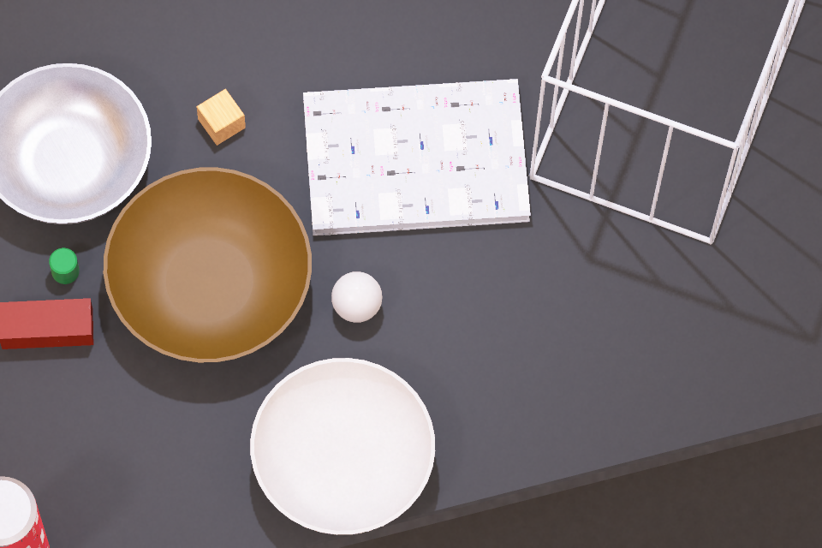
(1) Any idea how far the block @ (46,324) is from the cylinder @ (64,265)? [metres]
Solution: 0.05
(2) Can you tell how far the block @ (46,324) is from the camera? [metres]
Solution: 2.69
(3) Has the cylinder @ (64,265) got more than 4 m of space between it and the camera? True or false?
Solution: false
(4) How far off is the spot at pixel (19,105) from the spot at pixel (408,214)? [metres]
Solution: 0.32
(5) Estimate depth: the spot at pixel (205,110). [metres]
Solution: 2.75
(6) farther from camera: the bowl @ (70,143) than the spot at pixel (684,515)? True or false?
Solution: false
(7) From the camera, how far is the spot at pixel (17,198)? [metres]
Solution: 2.73
(8) What depth does the camera see the spot at pixel (408,214) at? [metres]
Solution: 2.73
